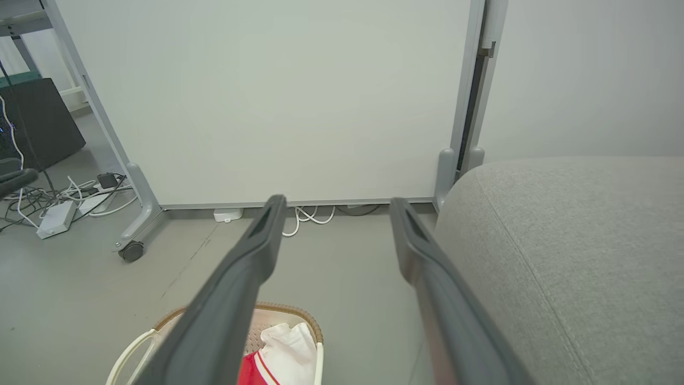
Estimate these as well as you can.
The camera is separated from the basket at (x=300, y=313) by 43.2 centimetres.
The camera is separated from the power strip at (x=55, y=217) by 97.5 centimetres.
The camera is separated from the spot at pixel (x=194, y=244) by 82.9 centimetres.
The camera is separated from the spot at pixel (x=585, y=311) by 20.4 centimetres.
